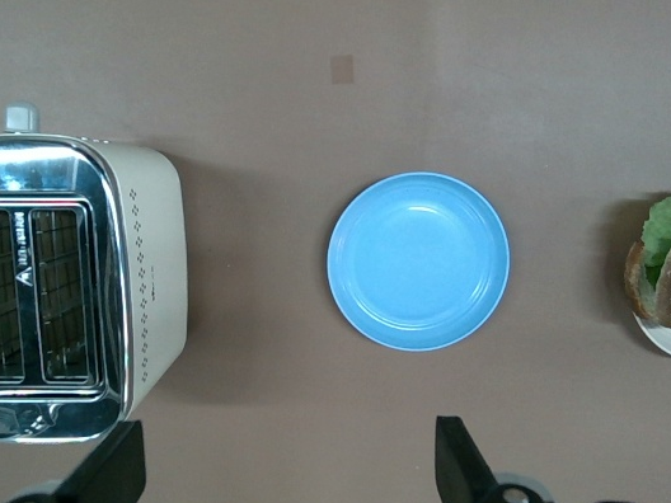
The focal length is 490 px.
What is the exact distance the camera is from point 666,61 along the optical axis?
530mm

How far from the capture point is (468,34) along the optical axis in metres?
0.522

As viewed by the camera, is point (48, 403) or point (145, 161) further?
point (145, 161)

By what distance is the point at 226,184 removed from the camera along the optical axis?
54.3 cm

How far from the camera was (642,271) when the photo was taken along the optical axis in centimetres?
52.3

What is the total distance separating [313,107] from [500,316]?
31.9cm

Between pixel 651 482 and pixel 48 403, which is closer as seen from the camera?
pixel 48 403

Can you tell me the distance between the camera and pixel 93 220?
1.203 feet

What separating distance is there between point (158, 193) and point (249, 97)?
15.2 centimetres

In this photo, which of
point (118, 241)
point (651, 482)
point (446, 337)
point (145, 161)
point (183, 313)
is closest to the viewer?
point (118, 241)

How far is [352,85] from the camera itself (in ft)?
1.732

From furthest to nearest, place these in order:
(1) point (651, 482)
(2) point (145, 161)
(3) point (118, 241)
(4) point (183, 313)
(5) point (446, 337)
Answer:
(1) point (651, 482), (5) point (446, 337), (4) point (183, 313), (2) point (145, 161), (3) point (118, 241)

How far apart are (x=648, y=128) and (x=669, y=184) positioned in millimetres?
68

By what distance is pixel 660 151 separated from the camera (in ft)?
1.795

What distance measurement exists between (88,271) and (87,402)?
107mm

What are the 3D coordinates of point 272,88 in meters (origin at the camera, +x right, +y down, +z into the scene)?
(-0.068, -0.176, 0.526)

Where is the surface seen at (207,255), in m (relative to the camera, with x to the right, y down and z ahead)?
(-0.145, 0.005, 0.555)

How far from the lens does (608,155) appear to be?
0.547 meters

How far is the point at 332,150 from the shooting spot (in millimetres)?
539

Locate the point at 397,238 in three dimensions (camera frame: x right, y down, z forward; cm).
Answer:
(6.8, -1.5, 55.0)

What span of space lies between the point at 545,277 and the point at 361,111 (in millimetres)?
282

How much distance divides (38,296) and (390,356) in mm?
368

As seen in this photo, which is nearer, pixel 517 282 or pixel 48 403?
pixel 48 403
